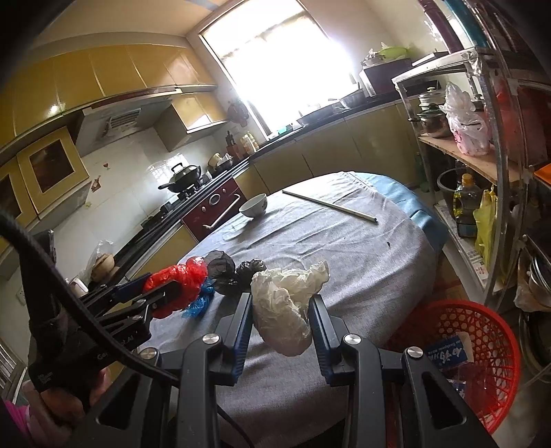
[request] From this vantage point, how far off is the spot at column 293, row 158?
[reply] About 163.1 cm
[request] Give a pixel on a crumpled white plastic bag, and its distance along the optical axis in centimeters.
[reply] column 286, row 303, 10.5 cm
